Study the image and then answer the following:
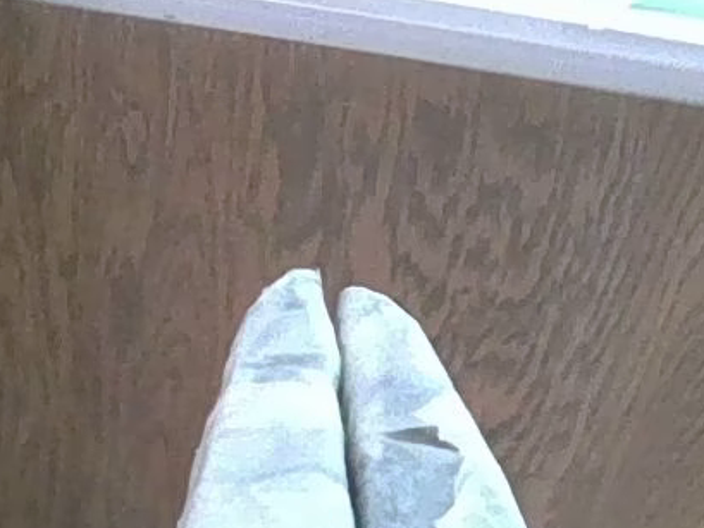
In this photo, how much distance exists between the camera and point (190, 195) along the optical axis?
0.621 meters

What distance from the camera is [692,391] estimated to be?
0.652 meters

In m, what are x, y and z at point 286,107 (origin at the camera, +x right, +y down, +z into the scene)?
(-0.039, -0.086, 0.633)

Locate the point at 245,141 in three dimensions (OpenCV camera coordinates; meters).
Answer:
(-0.061, -0.067, 0.628)

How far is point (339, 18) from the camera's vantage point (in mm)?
592

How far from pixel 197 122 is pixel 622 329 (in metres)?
0.266

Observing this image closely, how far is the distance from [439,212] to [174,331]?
0.163 m

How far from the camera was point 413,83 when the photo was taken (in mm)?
644

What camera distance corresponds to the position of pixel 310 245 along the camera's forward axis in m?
0.629

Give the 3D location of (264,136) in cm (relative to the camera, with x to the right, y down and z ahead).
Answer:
(-5.1, -7.0, 63.0)

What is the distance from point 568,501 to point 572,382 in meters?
0.067

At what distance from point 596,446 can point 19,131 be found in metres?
0.369

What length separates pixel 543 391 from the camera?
639 millimetres

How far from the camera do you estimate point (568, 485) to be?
637mm

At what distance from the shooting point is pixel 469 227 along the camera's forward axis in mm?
641

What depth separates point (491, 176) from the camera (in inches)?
25.42

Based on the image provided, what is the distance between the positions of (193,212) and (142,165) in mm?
39

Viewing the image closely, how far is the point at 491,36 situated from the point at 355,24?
70mm
